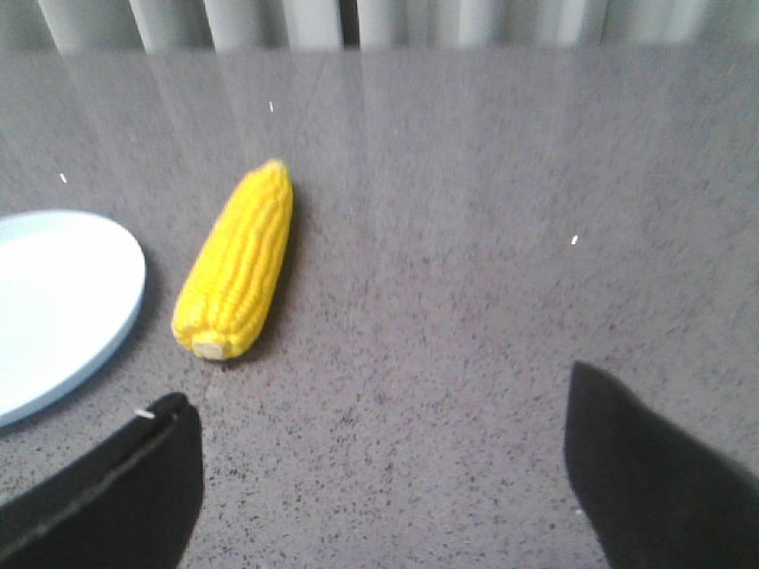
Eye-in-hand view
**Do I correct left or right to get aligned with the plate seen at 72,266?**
left

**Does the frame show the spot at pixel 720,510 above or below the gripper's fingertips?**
Below.

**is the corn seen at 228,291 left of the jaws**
Yes.

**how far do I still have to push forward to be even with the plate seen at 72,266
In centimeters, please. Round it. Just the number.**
29

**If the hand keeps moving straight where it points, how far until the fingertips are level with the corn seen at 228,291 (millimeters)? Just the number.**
212

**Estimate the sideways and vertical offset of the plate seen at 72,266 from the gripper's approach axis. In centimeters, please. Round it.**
left: 22, down: 7

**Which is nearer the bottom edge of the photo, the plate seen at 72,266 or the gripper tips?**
The gripper tips.

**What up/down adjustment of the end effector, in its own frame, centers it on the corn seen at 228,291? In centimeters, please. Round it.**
down: 6

